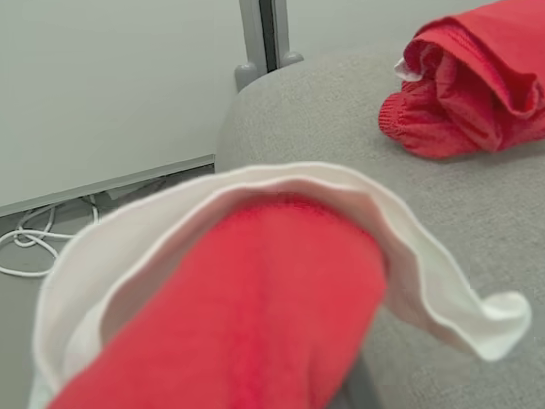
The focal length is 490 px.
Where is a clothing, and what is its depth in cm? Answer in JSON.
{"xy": [502, 84], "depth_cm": 27.9}
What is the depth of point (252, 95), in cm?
50.1
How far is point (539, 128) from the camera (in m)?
0.300
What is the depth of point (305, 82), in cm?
47.2
